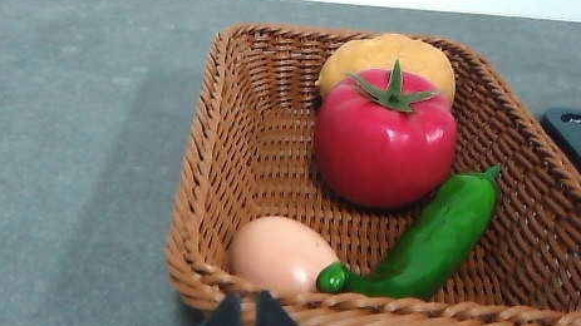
For alignment with the glossy red tomato @ x=387, y=139, what lateral step should the arm take?
a) right 3 inches
b) left 3 inches
a
Compute the distance along the gripper's forward axis from the finger tips to the green pepper @ x=428, y=240.
a) 6 inches
b) 25 inches
c) 53 inches
d) 12 inches
a
How far past the fingertips, in the pointing direction, is the brown wicker basket @ x=216, y=173?
a) 1 inch
b) 2 inches
c) 6 inches
d) 3 inches
c
Can you confirm the jaws are lined up with the egg @ x=280, y=256 to within 1.3 inches?
a) Yes
b) No
b
How far ahead along the tool axis is the glossy red tomato @ x=387, y=139 from the TCP?
a) 11 inches
b) 7 inches
c) 5 inches
b
